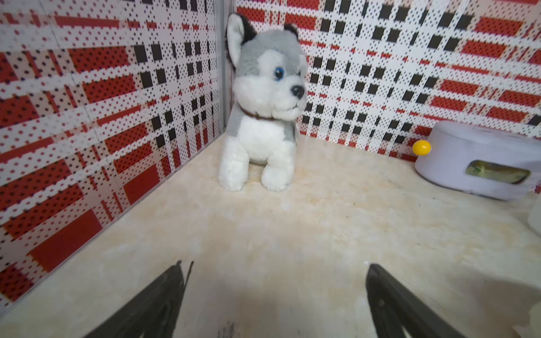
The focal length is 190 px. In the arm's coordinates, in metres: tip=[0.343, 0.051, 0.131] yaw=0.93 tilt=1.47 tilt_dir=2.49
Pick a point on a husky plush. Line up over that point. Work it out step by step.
Husky plush: pixel (267, 57)
Spot straight below the gripper: below the image
Offset right in the image ≈ -0.015 m
Offset up in the image ≈ 0.203 m
Image right, in the arm's axes = (cos(yaw), sin(yaw)) = (cos(0.93), sin(0.93)) = (0.598, 0.802)
Image up, in the arm's axes = (-sin(yaw), cos(yaw)) = (-0.802, 0.598)
Move = offset right · image right + offset up · image up = -0.015 · (0.598, 0.802) + 0.203 · (-0.802, 0.598) = (-0.172, 0.109) m
Goal = tip + move = (0.343, 0.051) + (-0.172, 0.109) = (0.171, 0.160) m
Distance to move = √((-0.172)² + 0.109²) = 0.204 m
Lined up before the move (within 0.02 m)? 0.204 ≥ 0.02, so no
